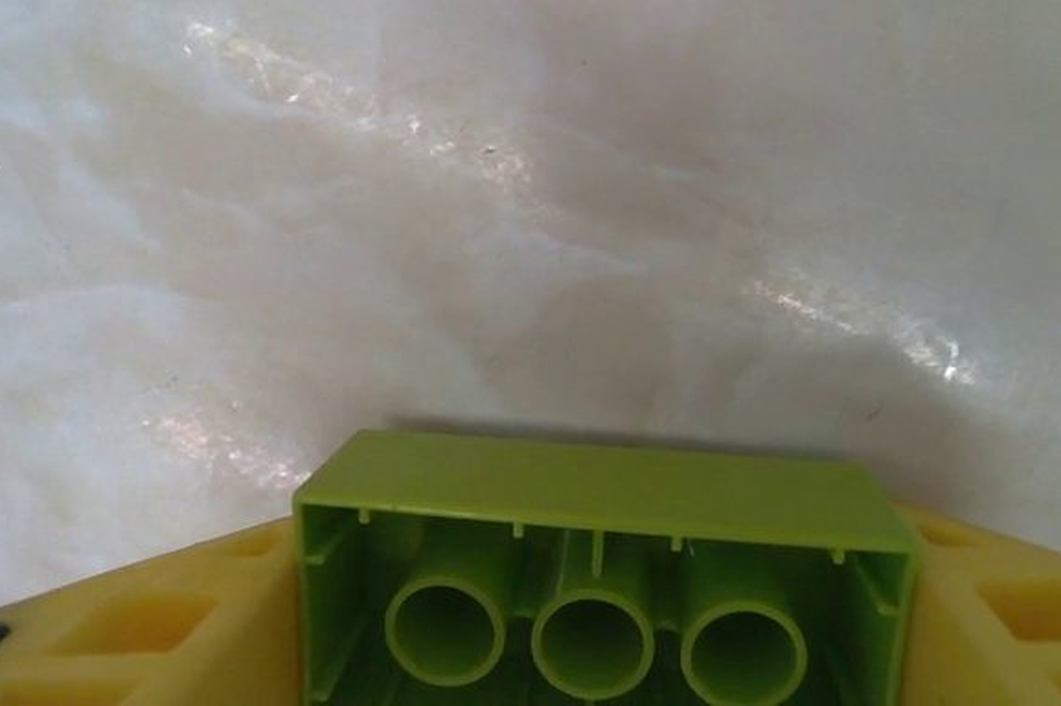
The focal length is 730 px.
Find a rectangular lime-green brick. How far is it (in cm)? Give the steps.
Position in the image: (480, 569)
Opposite edges: (302, 569), (916, 569)
Span in the image = 916 - 302 = 614 px
Real span: about 6.4 cm
Depth = focal length * real span / span in the image = 730 * 6.4 / 614 = 7.6 cm
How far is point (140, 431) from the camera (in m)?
0.101
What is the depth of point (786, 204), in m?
0.089
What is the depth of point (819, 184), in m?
0.088
